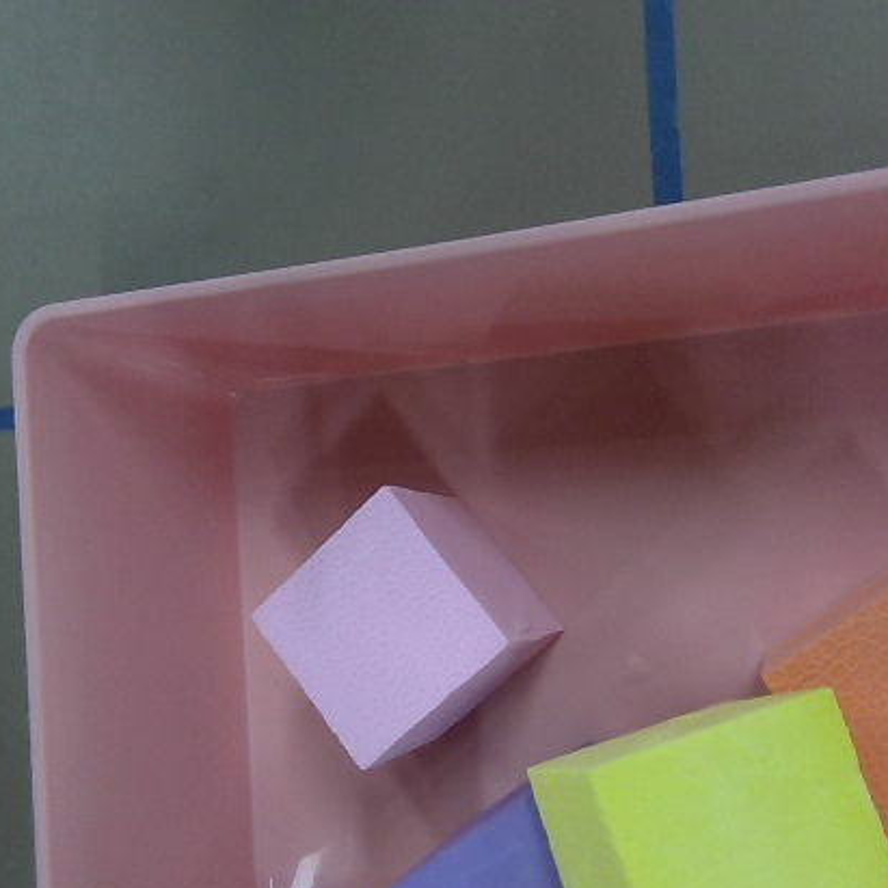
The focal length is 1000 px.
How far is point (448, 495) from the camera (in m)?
0.356
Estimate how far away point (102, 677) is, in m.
0.313
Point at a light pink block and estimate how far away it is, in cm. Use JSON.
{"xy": [405, 621], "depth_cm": 29.3}
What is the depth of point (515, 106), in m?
0.355
